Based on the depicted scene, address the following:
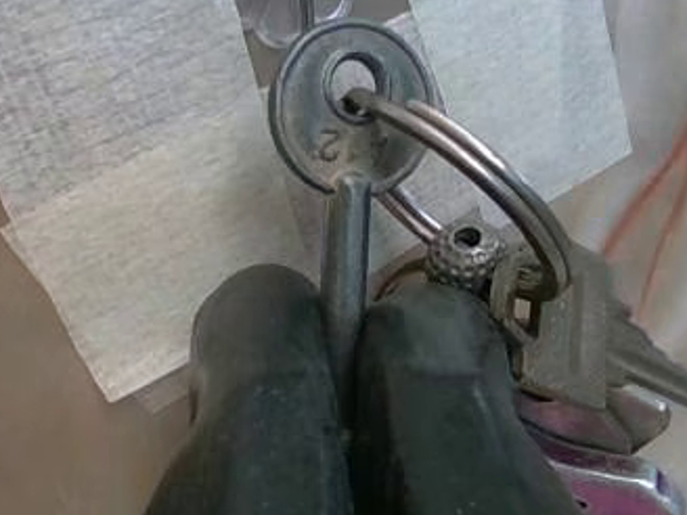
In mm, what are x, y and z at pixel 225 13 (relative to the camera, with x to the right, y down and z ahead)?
(-15, -31, 108)

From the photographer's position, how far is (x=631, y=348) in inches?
3.92

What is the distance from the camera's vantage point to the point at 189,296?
118 millimetres

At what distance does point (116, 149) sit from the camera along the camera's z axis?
0.346 feet

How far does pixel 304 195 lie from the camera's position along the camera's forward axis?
0.12 m

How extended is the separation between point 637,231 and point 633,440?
3.19 inches

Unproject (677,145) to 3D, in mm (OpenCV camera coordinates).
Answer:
(65, -22, 171)

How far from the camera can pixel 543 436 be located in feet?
0.32

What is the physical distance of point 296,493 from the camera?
0.06 metres

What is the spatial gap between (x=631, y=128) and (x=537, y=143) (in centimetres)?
2.5

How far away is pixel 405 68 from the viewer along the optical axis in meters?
0.11

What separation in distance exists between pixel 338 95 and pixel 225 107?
0.01 meters

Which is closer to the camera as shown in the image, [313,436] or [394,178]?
[313,436]

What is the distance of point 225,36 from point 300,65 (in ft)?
0.04

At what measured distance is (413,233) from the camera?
11.6cm

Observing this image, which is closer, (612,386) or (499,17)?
(612,386)

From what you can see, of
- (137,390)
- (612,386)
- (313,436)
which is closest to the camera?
(313,436)

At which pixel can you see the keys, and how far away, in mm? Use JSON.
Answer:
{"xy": [528, 352], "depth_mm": 97}
